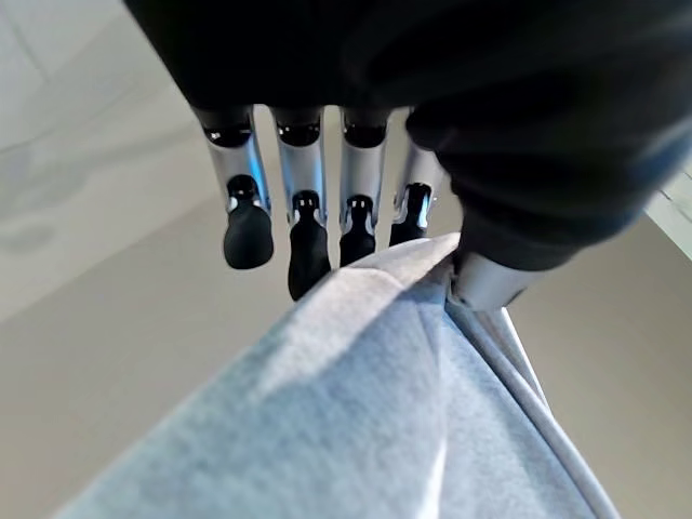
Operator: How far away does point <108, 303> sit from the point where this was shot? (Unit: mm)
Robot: 509
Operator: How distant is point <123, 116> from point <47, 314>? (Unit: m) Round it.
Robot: 0.31
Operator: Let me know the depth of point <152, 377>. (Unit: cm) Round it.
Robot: 51
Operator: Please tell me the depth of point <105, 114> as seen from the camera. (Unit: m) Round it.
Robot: 0.42
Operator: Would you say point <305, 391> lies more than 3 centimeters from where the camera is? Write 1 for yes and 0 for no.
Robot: 1
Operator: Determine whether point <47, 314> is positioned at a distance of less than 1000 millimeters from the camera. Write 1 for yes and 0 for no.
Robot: 1
